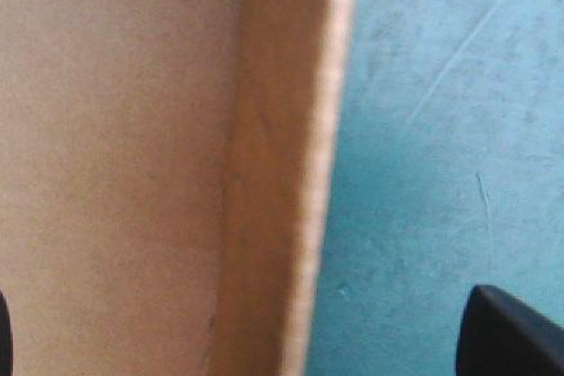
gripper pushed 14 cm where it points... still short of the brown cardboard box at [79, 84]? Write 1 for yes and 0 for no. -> 0
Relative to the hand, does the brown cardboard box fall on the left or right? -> Hmm, left.
